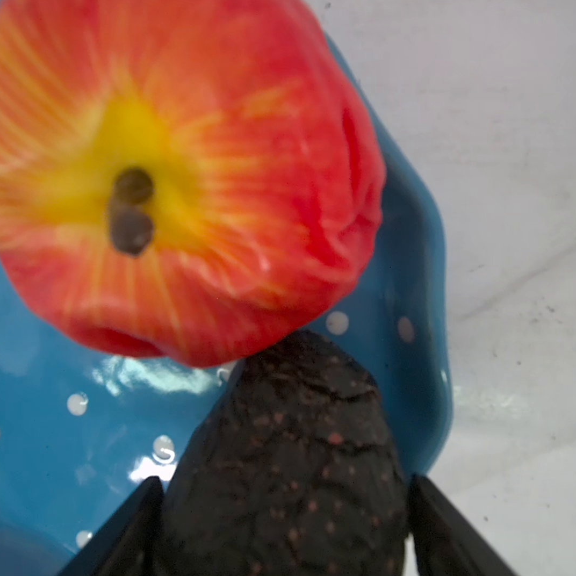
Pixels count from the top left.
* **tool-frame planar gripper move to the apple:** left: 1.5 cm, up: 8.2 cm
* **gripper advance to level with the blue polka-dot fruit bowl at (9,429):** 3.2 cm
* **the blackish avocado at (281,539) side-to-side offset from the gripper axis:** left: 0.1 cm
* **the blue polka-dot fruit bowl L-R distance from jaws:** left: 9.9 cm
